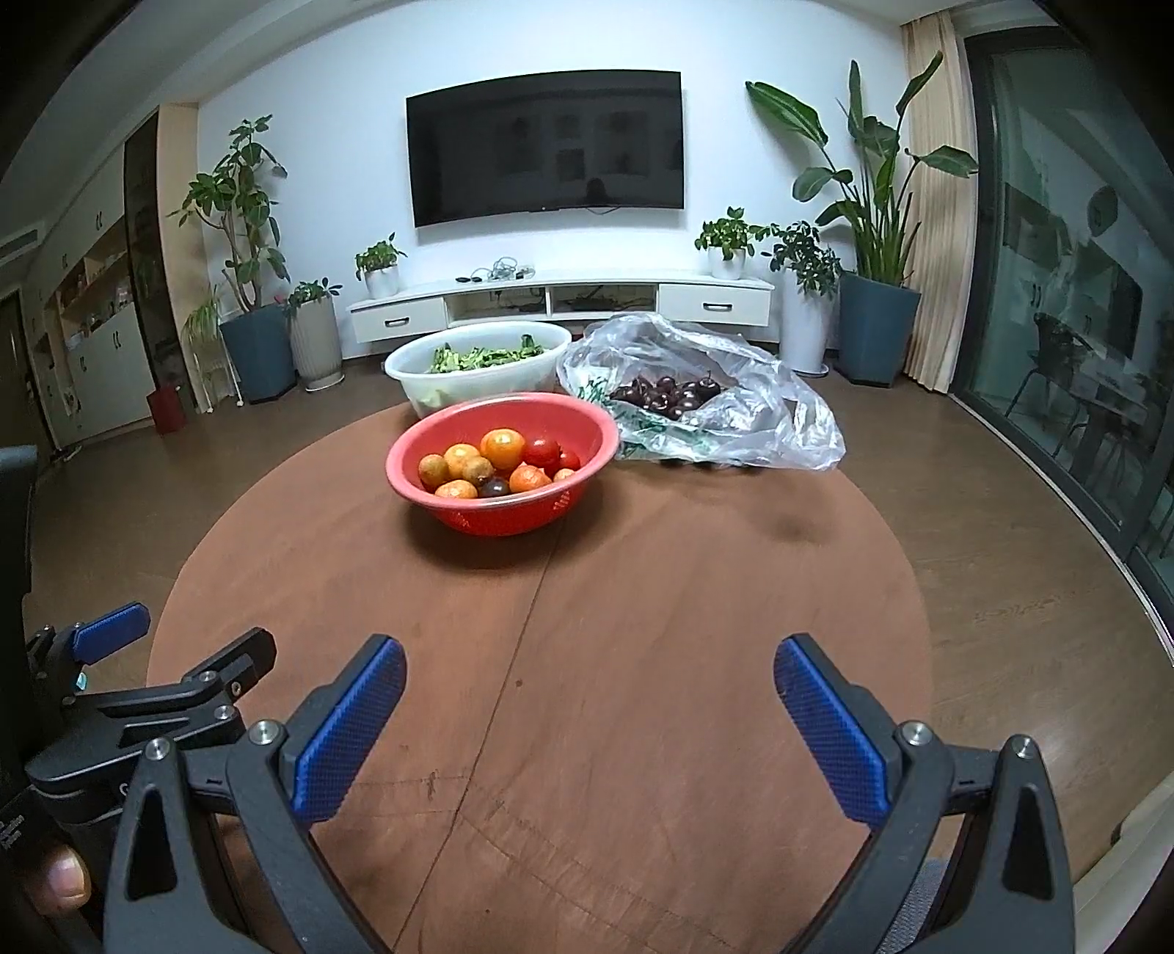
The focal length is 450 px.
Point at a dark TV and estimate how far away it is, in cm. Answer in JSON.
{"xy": [585, 137], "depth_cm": 158.4}
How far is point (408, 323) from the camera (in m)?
1.901
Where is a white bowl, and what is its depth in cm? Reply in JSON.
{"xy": [430, 392], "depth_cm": 45.6}
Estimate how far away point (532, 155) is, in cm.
164.2
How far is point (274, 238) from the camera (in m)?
1.710
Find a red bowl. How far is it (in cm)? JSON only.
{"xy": [585, 428], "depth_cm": 40.2}
